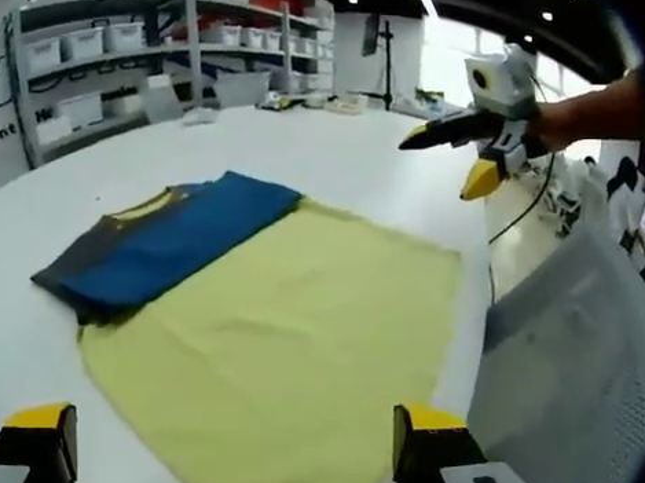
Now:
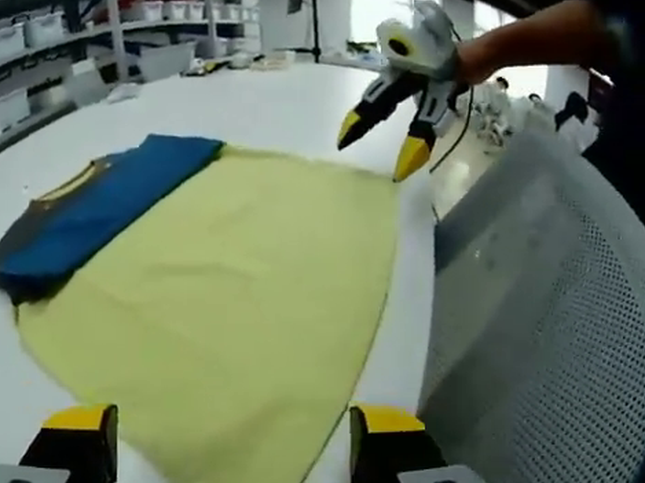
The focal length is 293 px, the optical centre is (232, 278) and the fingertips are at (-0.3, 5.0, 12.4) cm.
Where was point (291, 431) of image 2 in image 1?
out of view
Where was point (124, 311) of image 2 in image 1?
[192, 357]
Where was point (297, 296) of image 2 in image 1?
[357, 371]
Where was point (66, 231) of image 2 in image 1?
[140, 260]
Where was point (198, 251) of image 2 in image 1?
[271, 309]
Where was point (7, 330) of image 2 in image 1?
[68, 349]
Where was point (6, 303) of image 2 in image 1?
[70, 319]
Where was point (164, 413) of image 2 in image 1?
[215, 460]
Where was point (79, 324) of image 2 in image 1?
[145, 360]
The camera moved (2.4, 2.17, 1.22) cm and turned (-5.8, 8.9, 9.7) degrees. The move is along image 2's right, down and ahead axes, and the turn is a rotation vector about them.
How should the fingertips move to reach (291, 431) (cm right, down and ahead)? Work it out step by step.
In image 1: out of view, so can't triangulate
Depth by eye ≈ 13.8 cm
Right of the camera ≈ 3.1 cm
Down from the camera ≈ 8.1 cm
From the fingertips = (right, down, depth) - fingertips = (3.1, 8.1, 13.8) - (-0.3, 5.0, 12.4) = (3.4, 3.1, 1.4) cm
Between the fingers? no
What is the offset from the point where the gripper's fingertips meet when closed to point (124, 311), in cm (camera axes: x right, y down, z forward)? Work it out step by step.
In image 1: (192, 357)
Lens distortion: too large to triangulate
Depth by eye ≈ 20.3 cm
Right of the camera ≈ -7.9 cm
Down from the camera ≈ 2.4 cm
From the fingertips = (right, down, depth) - fingertips = (-7.9, 2.4, 20.3) - (-0.3, 5.0, 12.4) = (-7.6, -2.6, 7.9) cm
Between the fingers? no
